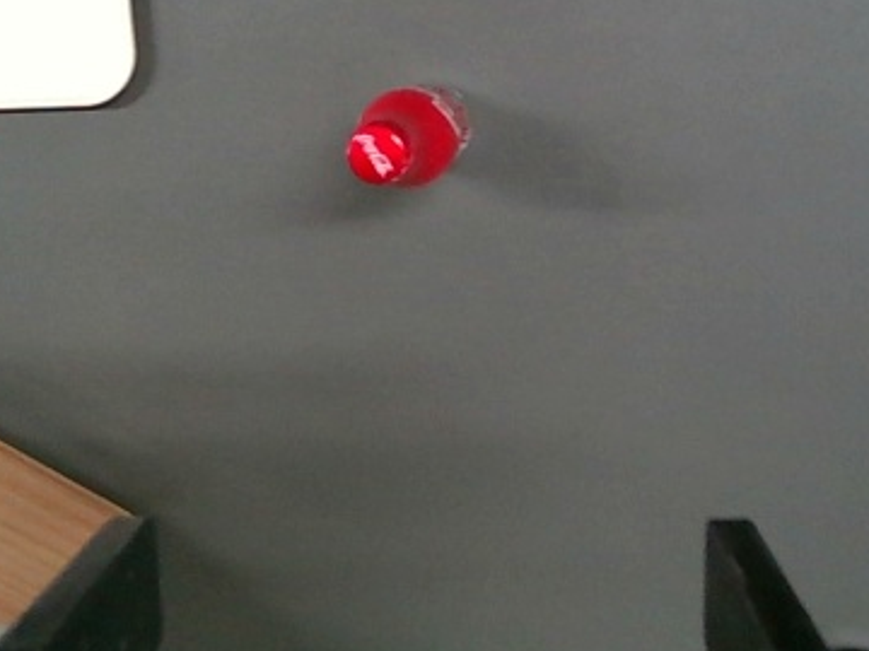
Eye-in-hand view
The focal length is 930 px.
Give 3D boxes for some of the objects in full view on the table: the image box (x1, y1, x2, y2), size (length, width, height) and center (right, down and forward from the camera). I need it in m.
1. red bottle: [348, 87, 471, 188]; [0.044, 0.042, 0.190]; [-0.006, -0.107, 0.497] m

